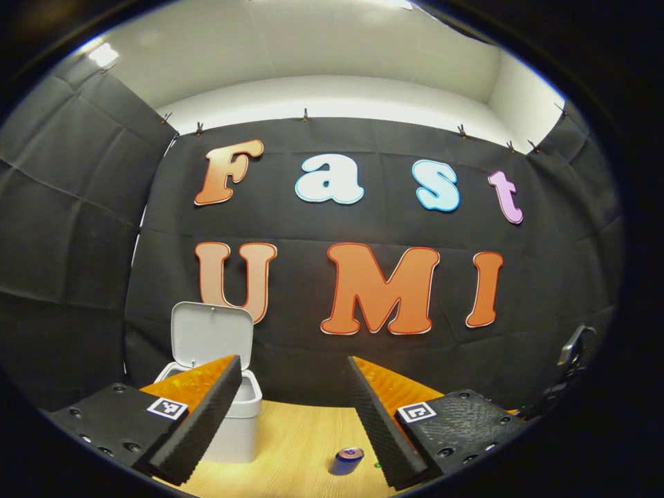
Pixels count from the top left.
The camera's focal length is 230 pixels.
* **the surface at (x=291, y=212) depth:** 0.801 m
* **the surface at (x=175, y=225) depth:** 0.798 m
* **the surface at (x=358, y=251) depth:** 0.729 m
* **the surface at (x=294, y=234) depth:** 0.766 m
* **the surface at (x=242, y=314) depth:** 0.521 m
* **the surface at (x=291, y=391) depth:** 0.694 m
